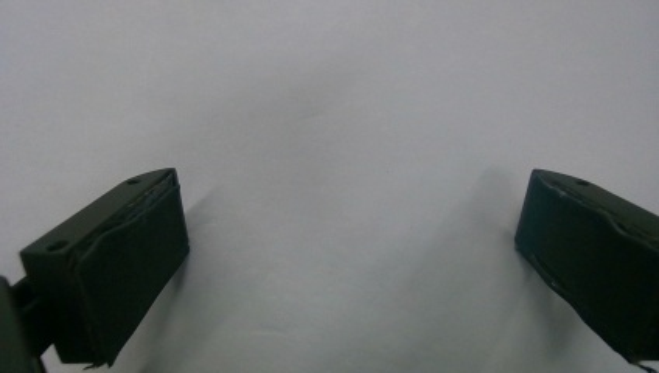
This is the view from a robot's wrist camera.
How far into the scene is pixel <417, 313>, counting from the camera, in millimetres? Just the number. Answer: 89
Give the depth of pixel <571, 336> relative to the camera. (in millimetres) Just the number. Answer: 87
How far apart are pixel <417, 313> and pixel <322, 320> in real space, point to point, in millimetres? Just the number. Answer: 25
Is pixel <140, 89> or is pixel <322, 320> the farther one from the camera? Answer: pixel <140, 89>
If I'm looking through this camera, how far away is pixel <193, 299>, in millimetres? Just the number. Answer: 90
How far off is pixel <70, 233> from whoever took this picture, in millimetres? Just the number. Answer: 57
